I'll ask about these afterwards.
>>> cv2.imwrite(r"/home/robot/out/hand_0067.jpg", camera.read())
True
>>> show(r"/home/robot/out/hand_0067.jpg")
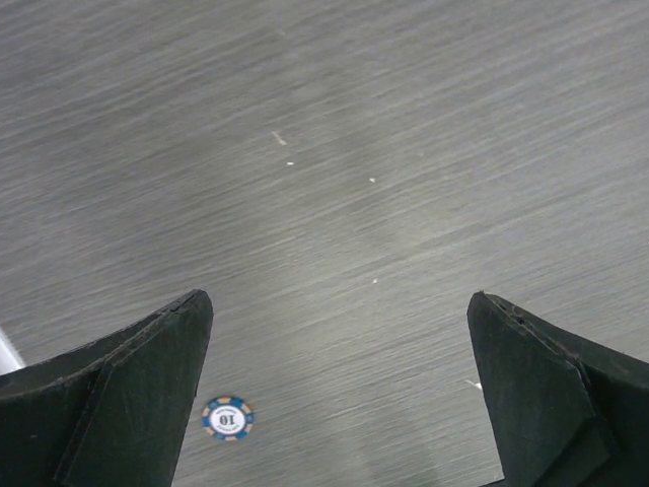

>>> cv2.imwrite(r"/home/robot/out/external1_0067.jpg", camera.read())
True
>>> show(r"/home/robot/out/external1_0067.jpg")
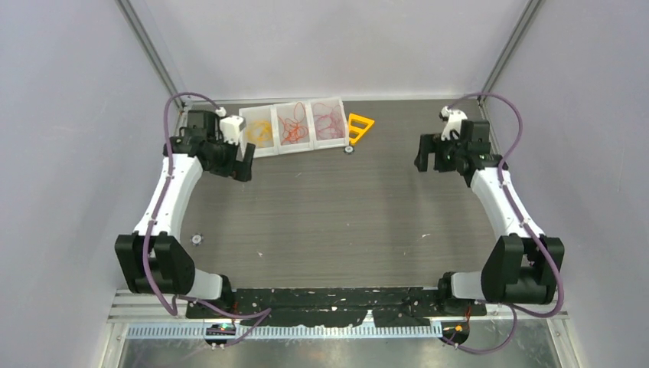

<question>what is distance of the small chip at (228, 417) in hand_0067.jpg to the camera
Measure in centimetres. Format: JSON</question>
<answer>{"estimate_cm": 34.7}</answer>
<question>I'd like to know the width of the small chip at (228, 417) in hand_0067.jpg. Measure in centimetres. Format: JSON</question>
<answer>{"estimate_cm": 4.2}</answer>
